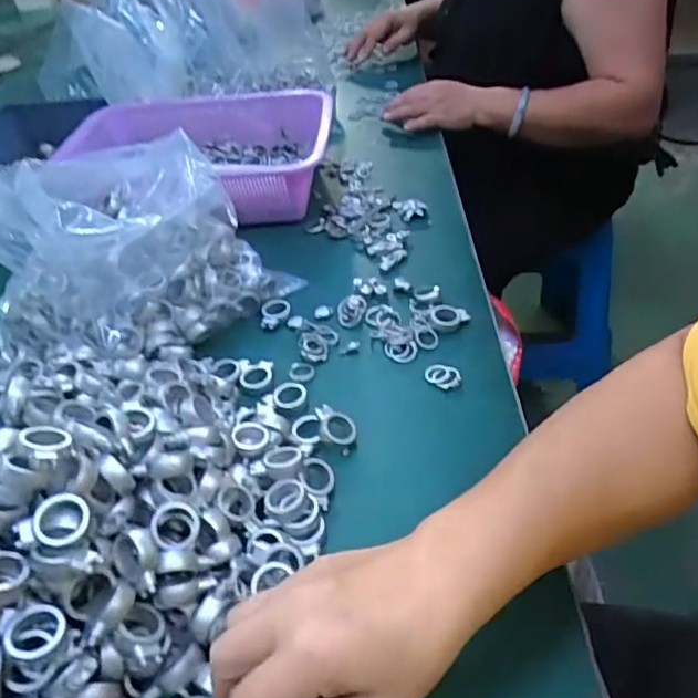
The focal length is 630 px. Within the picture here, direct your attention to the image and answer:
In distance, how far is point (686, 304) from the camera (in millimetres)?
1544

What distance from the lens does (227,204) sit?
0.569 m

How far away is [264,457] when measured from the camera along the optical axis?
0.413 m

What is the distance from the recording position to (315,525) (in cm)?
39.5

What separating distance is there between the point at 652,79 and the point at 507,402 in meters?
0.515

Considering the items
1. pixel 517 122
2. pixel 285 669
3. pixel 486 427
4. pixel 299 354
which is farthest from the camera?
pixel 517 122

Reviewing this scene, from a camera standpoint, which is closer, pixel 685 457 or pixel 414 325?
pixel 685 457

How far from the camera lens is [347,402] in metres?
0.489

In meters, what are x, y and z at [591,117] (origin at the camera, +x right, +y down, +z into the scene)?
(0.298, -0.284, 0.748)

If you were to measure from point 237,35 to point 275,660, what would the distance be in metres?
0.814

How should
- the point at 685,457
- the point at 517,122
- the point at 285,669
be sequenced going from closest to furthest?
the point at 285,669 → the point at 685,457 → the point at 517,122

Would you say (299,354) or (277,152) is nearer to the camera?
(299,354)

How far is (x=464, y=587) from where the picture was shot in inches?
10.99

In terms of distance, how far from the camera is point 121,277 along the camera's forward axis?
533mm

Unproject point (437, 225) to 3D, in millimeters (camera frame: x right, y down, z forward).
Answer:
(93, -131, 652)

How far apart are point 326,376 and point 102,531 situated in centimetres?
21.3

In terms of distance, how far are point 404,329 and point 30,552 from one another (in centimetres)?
31.6

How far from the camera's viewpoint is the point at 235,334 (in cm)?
56.6

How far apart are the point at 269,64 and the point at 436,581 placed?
0.816m

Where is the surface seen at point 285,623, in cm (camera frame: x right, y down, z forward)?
(-2.7, 11.8, 27.6)

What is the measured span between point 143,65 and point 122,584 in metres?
0.697

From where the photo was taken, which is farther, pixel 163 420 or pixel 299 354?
pixel 299 354

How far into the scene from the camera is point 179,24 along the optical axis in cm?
84.1
